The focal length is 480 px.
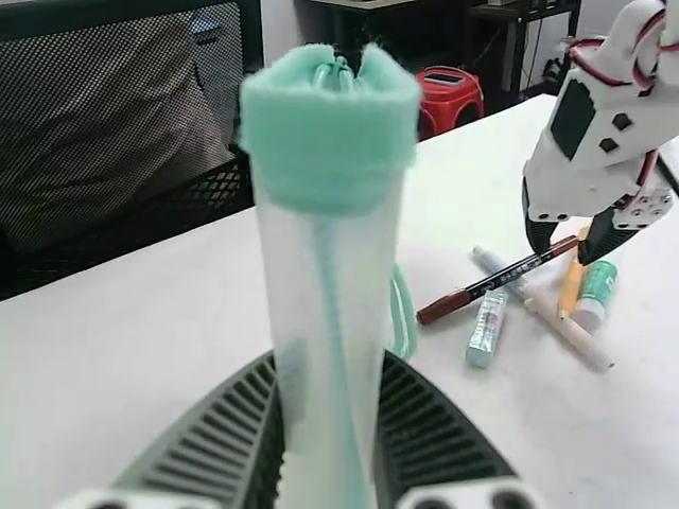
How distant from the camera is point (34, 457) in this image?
0.303m

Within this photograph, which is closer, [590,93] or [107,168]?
[590,93]

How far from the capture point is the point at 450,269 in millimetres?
411

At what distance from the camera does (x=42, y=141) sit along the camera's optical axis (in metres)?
0.595

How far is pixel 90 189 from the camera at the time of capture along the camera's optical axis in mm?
637

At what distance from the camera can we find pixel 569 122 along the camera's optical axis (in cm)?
24.5

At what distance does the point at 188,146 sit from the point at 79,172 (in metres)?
0.148

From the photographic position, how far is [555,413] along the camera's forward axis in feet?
0.930

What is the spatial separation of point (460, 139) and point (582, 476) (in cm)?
48.1

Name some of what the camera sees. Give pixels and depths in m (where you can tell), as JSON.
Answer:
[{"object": "red stool", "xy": [450, 89]}, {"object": "dark mesh chair", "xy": [105, 128]}, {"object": "light blue tube", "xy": [489, 328], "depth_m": 0.334}, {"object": "brown pen", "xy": [493, 280], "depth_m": 0.367}, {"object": "mint green pouch", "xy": [330, 244]}]

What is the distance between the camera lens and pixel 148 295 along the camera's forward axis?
0.433 m

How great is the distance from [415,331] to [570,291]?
0.390 feet

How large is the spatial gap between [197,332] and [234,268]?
0.086 metres

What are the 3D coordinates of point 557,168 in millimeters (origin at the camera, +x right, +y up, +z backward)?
(119, 47, -264)

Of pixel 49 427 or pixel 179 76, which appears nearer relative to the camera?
pixel 49 427

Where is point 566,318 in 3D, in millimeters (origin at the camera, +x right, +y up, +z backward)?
(157, -45, -335)

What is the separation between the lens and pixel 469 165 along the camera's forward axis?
57.6 centimetres

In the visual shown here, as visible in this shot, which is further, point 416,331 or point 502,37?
point 502,37
